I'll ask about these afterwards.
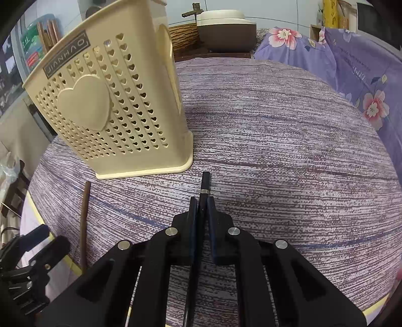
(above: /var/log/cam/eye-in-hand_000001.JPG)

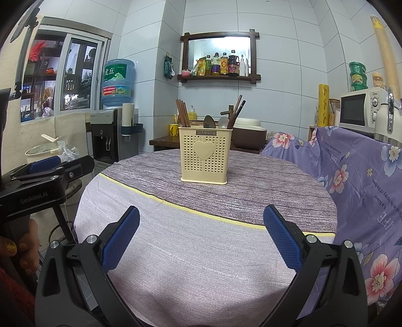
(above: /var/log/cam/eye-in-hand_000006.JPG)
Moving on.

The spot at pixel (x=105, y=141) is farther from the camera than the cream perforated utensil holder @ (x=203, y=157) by 61.0 centimetres.
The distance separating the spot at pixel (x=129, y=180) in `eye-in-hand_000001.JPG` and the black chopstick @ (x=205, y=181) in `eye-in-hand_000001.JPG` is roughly 8.7 centimetres.
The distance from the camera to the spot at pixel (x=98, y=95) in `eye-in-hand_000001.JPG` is 8.2 centimetres.
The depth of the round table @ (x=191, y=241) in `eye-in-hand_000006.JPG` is 22.2 centimetres.
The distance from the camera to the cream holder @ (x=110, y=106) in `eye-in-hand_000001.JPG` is 9.2 centimetres.
